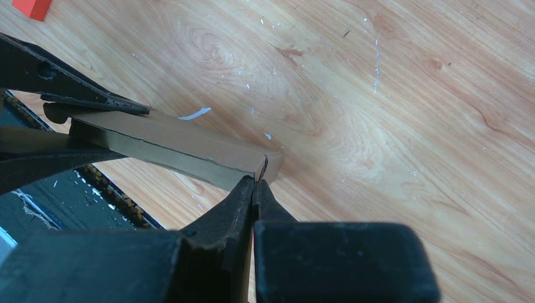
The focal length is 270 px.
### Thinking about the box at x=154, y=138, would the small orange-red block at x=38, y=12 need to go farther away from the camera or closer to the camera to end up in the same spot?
Closer.

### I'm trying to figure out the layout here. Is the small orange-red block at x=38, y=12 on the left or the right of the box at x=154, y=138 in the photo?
Left.

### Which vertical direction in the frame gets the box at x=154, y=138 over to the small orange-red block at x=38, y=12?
Up.

